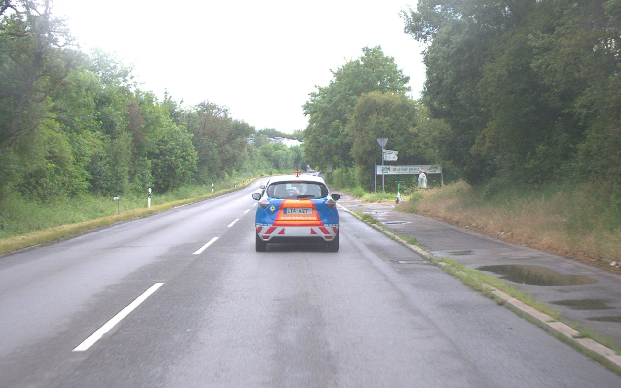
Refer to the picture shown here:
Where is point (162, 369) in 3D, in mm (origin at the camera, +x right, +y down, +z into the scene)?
(-1141, 1388, 8645)

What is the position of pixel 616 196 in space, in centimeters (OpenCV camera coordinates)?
(613, 13, 2203)

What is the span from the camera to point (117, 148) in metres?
60.5

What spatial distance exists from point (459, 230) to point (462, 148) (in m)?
8.66

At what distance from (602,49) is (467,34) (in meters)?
8.11

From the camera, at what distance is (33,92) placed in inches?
1377

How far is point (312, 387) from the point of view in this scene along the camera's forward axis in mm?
7952

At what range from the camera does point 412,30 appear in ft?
125

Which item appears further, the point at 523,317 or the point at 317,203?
the point at 317,203

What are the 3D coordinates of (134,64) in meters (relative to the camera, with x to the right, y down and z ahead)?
(-11.04, -7.94, 70.39)

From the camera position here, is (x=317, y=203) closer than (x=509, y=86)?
Yes

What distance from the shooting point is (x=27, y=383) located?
8149mm

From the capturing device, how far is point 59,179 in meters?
46.8

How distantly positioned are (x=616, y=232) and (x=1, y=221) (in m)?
21.5

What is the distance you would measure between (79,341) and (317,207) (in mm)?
11376

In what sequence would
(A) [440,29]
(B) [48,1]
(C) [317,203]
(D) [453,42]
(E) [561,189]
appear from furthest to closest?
(A) [440,29] → (B) [48,1] → (D) [453,42] → (E) [561,189] → (C) [317,203]

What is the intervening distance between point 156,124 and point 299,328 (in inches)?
2426

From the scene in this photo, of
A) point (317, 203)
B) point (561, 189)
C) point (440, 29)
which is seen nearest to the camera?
point (317, 203)

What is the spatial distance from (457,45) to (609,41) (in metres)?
9.97

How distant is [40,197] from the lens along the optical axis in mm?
46786

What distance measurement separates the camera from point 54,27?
34573 millimetres

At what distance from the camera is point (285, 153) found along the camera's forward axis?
2121 centimetres

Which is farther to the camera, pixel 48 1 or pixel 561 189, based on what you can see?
pixel 48 1
